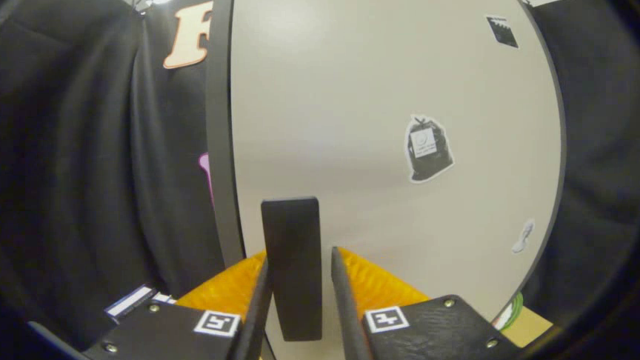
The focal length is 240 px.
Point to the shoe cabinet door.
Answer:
(372, 101)

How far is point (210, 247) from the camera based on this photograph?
0.700 m

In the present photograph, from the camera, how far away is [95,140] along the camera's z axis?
1.664 ft

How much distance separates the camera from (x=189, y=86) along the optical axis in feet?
2.160

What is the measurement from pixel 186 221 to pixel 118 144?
381 millimetres

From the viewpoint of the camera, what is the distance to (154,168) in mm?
661

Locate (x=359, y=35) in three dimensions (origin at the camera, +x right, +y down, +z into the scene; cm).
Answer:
(2.6, -10.0, 12.2)

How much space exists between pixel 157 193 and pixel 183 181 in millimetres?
112

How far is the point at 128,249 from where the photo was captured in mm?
610

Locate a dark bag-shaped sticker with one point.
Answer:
[430, 148]

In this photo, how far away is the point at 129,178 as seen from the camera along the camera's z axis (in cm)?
64.9

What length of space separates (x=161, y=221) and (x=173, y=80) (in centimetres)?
54.9

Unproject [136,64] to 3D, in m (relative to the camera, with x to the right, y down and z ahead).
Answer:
(-0.672, -0.469, 0.599)

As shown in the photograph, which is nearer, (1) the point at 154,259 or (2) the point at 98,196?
(2) the point at 98,196

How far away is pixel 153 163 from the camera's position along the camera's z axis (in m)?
0.660

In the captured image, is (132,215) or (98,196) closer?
(98,196)

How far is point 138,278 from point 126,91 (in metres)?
0.763

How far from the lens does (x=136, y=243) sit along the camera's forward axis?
64.7cm
